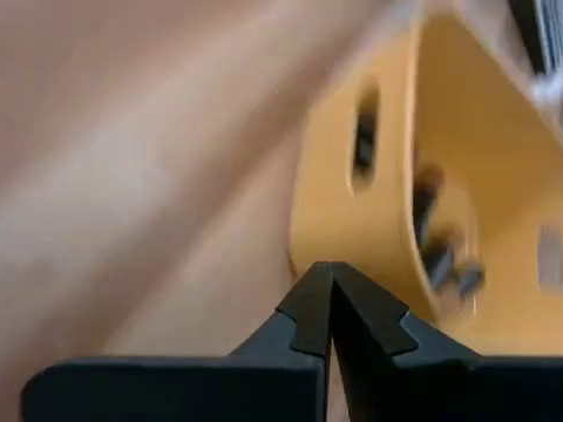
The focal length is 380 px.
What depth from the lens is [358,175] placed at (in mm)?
127

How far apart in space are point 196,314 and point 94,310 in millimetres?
29

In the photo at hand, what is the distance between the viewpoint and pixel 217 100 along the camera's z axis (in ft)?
0.442

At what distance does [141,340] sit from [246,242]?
0.045 m

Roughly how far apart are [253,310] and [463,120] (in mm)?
142

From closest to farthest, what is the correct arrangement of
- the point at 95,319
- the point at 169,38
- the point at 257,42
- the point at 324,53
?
the point at 95,319
the point at 169,38
the point at 257,42
the point at 324,53

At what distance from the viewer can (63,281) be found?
9.8 cm

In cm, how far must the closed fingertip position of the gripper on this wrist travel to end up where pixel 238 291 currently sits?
3.6

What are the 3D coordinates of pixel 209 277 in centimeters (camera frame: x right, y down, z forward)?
(-2.3, 2.1, 12.2)

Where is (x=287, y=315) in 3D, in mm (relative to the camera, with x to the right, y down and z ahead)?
(1, 20, 71)

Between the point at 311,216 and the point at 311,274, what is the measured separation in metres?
0.042

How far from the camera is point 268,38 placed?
154 millimetres

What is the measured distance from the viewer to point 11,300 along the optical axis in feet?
0.299

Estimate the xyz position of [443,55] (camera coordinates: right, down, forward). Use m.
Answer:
(0.070, -0.067, 0.159)

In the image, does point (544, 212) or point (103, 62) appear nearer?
point (103, 62)

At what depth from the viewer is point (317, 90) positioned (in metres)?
0.167

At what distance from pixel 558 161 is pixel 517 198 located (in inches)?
1.08

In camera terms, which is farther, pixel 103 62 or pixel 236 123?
pixel 236 123

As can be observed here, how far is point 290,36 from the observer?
0.162 meters

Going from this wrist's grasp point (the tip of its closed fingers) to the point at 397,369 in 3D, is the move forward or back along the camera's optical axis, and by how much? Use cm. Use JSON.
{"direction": "back", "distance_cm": 5.3}

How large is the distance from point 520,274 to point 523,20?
267 mm

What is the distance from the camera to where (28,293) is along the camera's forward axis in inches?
3.68

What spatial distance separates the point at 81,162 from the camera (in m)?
0.105

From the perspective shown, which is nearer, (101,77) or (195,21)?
(101,77)

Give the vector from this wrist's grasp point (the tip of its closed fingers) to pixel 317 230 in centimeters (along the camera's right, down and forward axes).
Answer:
(-0.3, -1.3, 2.0)

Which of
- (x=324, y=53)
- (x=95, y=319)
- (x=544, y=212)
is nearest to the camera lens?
(x=95, y=319)

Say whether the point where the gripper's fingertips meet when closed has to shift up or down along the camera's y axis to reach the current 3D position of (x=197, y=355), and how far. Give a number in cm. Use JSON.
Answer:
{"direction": "down", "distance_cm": 2.4}
